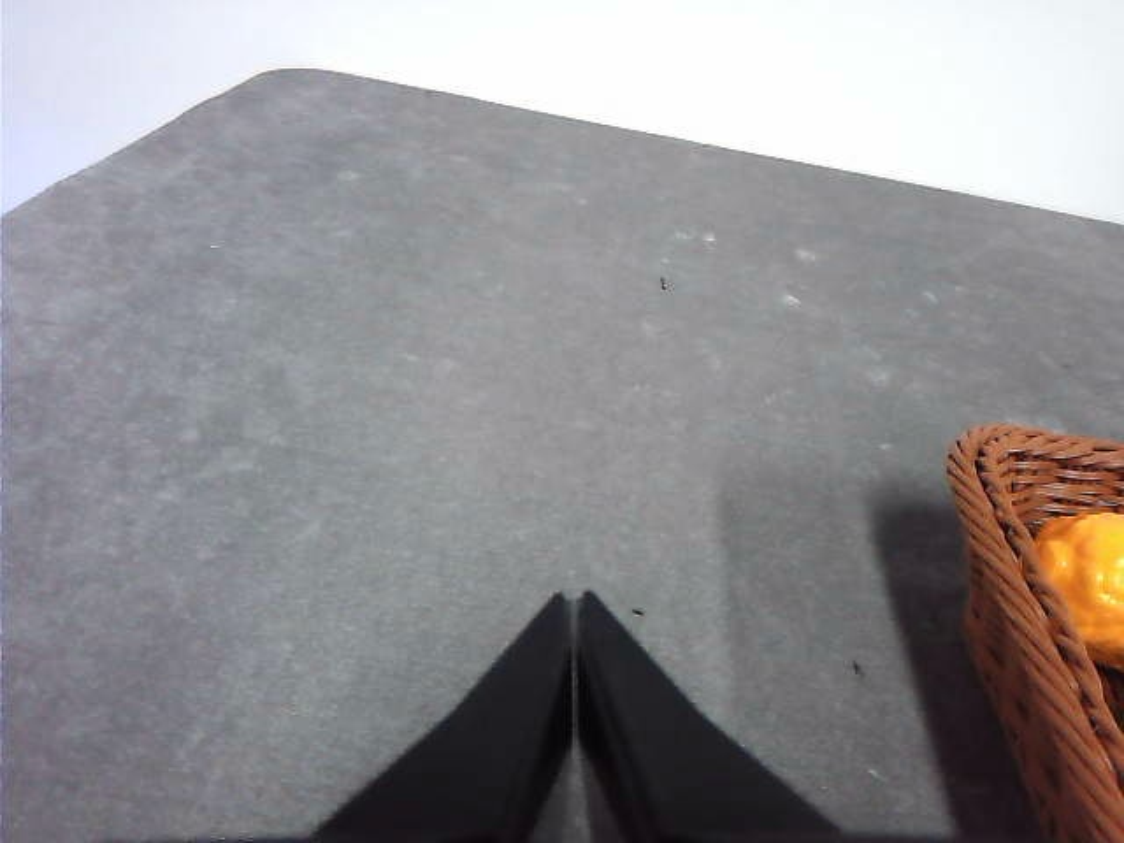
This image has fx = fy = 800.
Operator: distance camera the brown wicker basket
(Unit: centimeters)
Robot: 20.2 cm, roughly.
